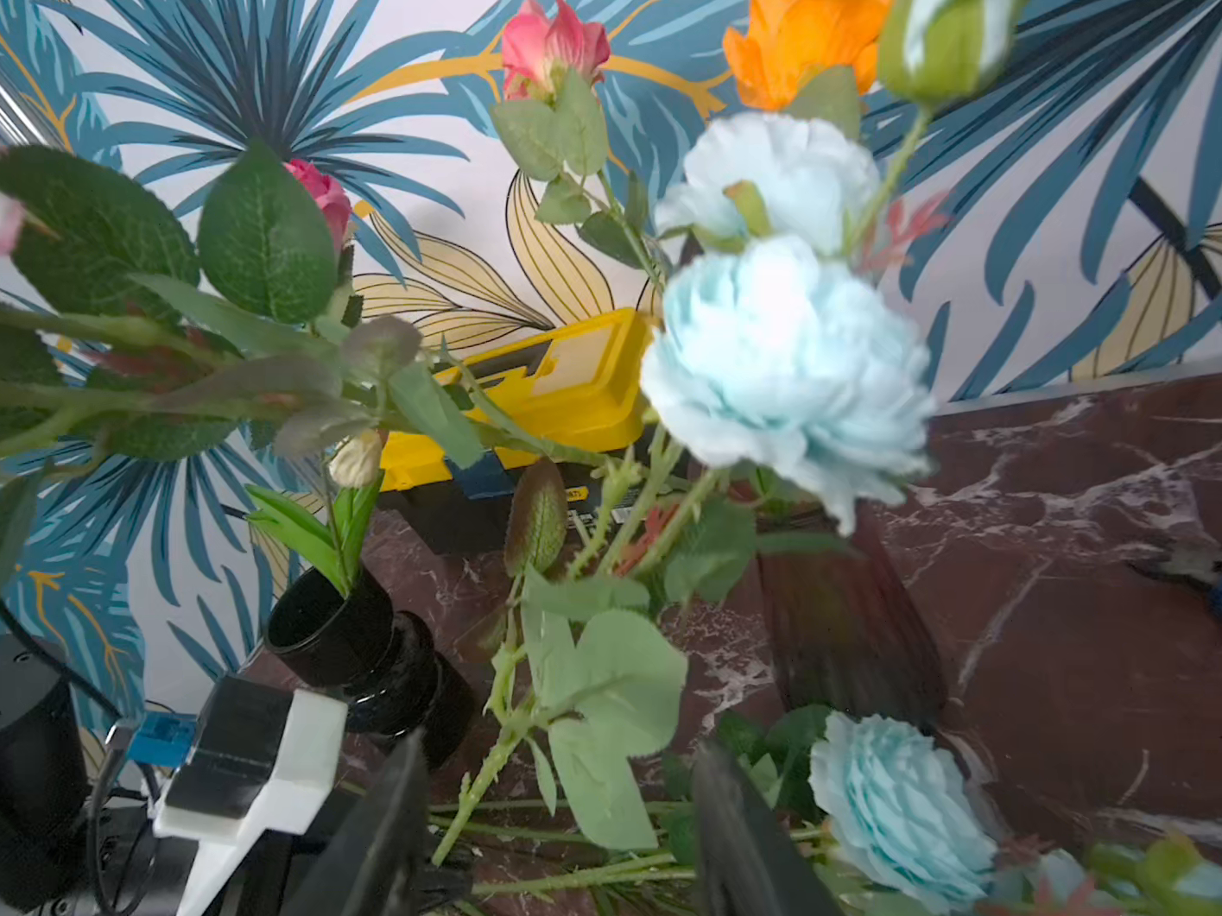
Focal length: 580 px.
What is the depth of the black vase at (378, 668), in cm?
50.5
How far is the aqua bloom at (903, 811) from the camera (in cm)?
22.2
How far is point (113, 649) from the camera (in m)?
0.736
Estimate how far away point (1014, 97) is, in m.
0.436
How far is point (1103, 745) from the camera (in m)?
0.332
